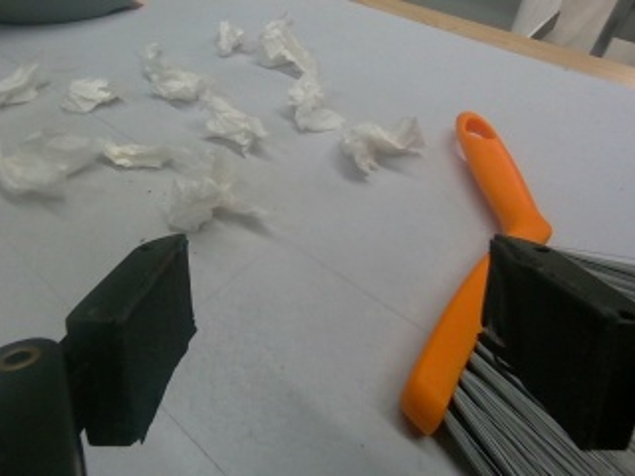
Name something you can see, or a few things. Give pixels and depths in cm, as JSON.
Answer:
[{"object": "brush", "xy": [497, 199], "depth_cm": 23.0}]

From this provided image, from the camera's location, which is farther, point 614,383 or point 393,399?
point 393,399

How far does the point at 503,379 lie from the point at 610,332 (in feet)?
0.365

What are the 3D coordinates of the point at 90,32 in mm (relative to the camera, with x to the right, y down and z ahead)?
(-203, -183, 373)

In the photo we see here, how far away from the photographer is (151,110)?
0.954 ft

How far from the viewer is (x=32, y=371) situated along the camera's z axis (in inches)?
2.36

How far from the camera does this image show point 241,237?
21.5 cm

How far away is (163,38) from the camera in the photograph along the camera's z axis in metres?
0.372

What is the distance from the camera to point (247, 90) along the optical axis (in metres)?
0.315

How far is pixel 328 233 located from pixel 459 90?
186 millimetres

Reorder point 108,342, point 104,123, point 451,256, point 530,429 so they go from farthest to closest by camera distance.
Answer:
1. point 104,123
2. point 451,256
3. point 530,429
4. point 108,342

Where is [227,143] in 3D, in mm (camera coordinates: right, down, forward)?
(-57, -59, 268)

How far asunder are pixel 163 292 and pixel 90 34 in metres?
0.387

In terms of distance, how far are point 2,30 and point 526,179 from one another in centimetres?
44.3

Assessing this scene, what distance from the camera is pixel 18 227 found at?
21.1 cm

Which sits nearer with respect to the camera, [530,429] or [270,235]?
[530,429]

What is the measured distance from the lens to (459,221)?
0.232 m

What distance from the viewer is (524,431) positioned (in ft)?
0.511
